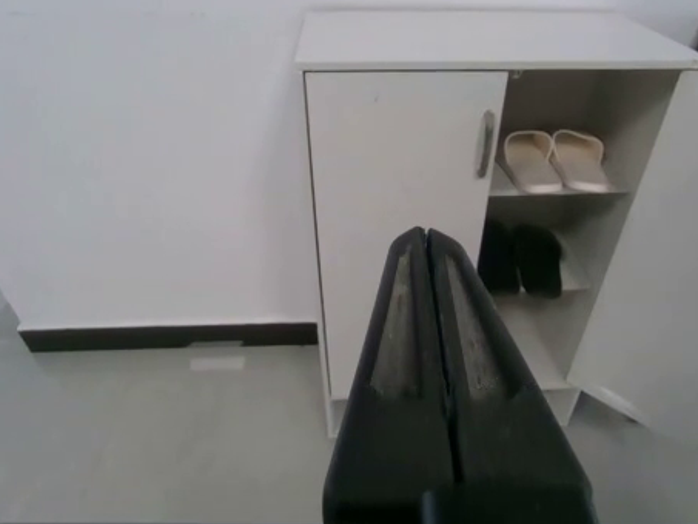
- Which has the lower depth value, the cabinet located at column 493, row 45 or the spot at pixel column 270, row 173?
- the cabinet located at column 493, row 45
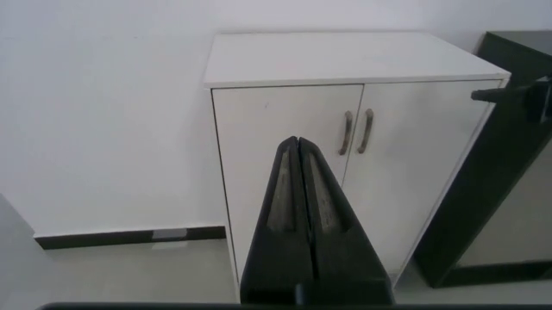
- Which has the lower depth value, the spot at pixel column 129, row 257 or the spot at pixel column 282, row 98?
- the spot at pixel column 282, row 98
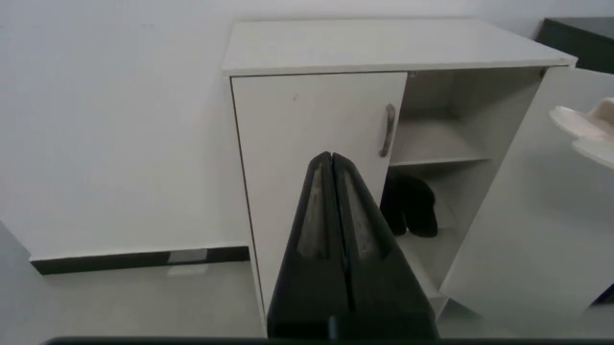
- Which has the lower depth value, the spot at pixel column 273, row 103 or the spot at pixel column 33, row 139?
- the spot at pixel column 273, row 103
